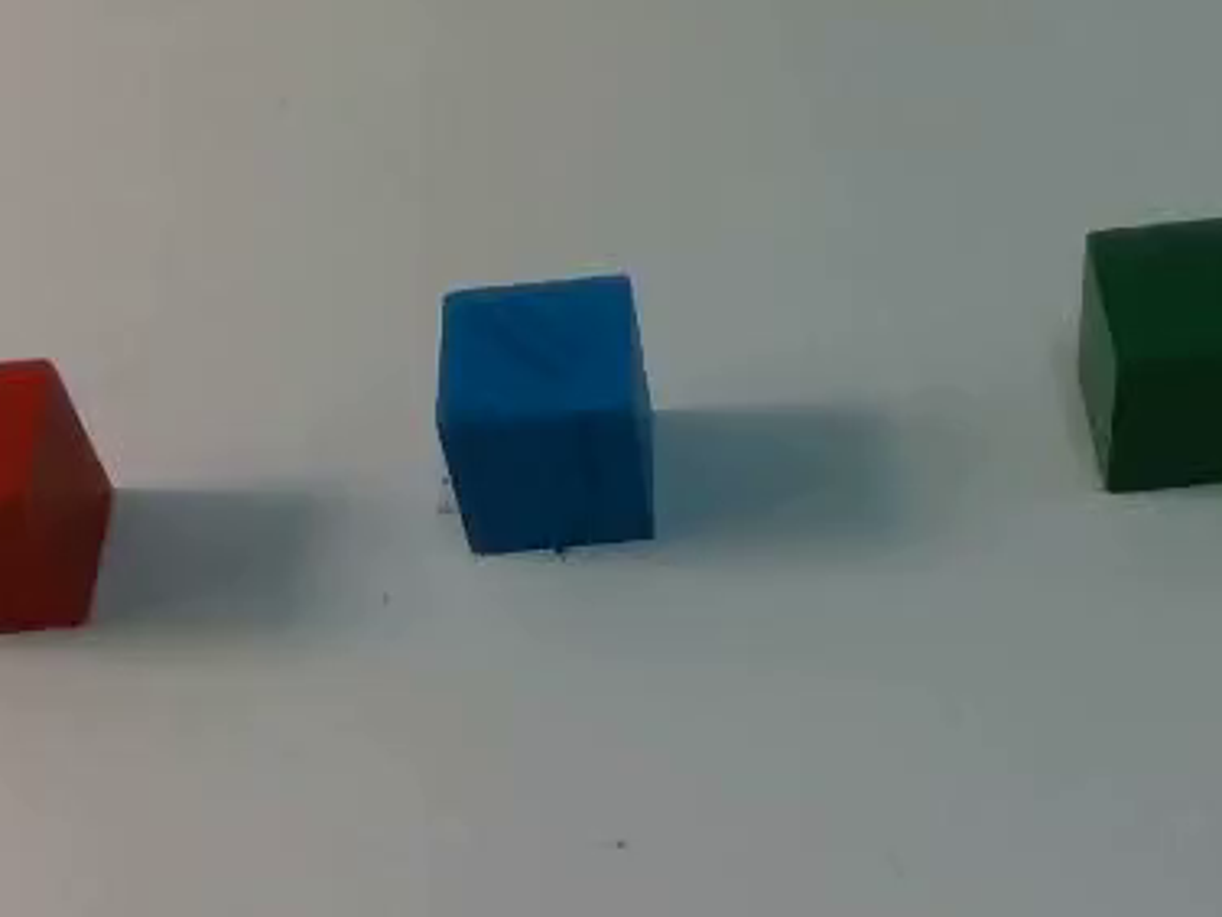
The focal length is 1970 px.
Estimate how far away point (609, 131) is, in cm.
63.7
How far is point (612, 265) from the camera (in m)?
0.594
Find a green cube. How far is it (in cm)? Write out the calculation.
Position in the image: (1197, 349)
Edge pixels: (1183, 223), (1207, 482)
Size in the image = sqrt((1207 - 1183)^2 + (482 - 223)^2) = 260 px
Real size ≈ 6.7 cm
Distance from the camera = focal length * real size / size in the image = 1970 * 6.7 / 260 = 50.8 cm
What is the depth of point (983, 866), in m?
0.448
